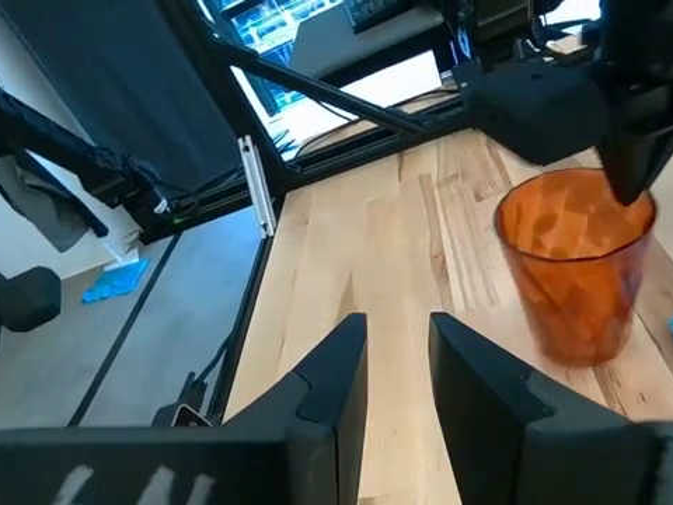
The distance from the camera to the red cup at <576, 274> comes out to 24.8 cm.
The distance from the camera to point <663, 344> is 29.8 cm.
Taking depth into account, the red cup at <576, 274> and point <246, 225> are 54.6 cm apart.
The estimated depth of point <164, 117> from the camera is 297.3 cm.
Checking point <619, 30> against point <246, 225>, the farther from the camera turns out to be point <246, 225>.
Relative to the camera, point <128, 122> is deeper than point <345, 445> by 292.0 cm.
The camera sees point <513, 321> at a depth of 36.6 cm.
